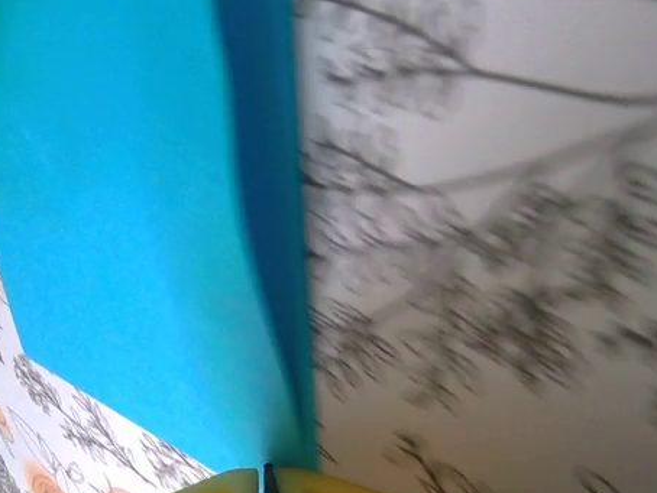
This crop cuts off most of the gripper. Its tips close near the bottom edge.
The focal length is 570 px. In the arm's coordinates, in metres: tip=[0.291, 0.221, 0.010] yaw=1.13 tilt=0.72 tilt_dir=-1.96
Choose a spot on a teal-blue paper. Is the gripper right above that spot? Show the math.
Teal-blue paper: at (117, 81)
Where the gripper would land: (276, 485)
Gap right in the image ≈ -0.026 m
Gap up in the image ≈ 0.063 m
Image right, in the arm's axes = (cos(yaw), sin(yaw)) = (cos(1.13), sin(1.13)) = (0.427, 0.904)
Image up, in the arm's axes = (-sin(yaw), cos(yaw)) = (-0.904, 0.427)
Move = gap right * image right + gap up * image up = -0.026 * (0.427, 0.904) + 0.063 * (-0.904, 0.427) = (-0.068, 0.003) m
Target = tip + move = (0.291, 0.221) + (-0.068, 0.003) = (0.223, 0.224) m
Distance to move = sqrt((-0.068)^2 + 0.003^2) = 0.068 m
Lined up (within 0.02 m)? 0.068 >= 0.02, so no
